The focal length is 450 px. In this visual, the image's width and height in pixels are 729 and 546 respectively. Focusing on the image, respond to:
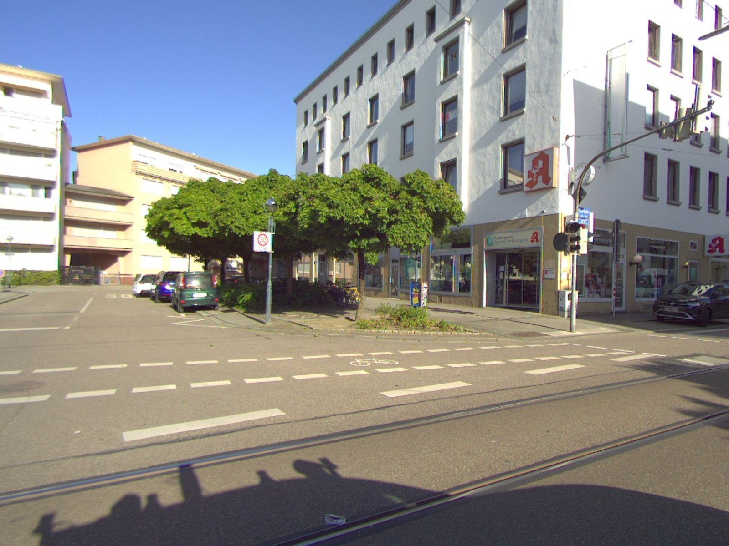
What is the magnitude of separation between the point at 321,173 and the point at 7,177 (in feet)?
133

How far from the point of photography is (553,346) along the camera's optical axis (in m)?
10.1

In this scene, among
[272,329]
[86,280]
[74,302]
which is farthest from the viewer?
[86,280]

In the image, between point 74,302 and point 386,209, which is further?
point 74,302

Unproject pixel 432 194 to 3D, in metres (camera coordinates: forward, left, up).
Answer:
(14.62, -2.24, 2.48)

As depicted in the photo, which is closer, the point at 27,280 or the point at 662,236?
the point at 662,236

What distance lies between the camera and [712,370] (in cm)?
738

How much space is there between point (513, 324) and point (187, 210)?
1674 cm

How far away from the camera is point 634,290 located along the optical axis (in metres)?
21.0

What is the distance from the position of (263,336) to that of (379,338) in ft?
9.67

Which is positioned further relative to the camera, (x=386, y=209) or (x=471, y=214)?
(x=471, y=214)

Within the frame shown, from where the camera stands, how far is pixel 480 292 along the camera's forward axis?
21210mm

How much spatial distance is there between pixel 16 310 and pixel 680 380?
2125 centimetres

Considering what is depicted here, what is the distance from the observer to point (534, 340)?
1115cm

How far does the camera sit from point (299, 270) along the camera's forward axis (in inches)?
1716

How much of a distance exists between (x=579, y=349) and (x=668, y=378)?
2927mm

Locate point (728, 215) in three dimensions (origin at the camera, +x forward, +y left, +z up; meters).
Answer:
(24.98, -21.10, 3.17)

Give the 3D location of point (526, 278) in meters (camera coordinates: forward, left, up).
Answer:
(23.13, -8.48, -0.28)

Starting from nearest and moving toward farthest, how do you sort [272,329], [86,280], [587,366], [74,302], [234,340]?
[587,366] → [234,340] → [272,329] → [74,302] → [86,280]

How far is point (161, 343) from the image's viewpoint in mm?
9880

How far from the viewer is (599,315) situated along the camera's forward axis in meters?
16.6

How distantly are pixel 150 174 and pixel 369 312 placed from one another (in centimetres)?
4540

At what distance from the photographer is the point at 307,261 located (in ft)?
137
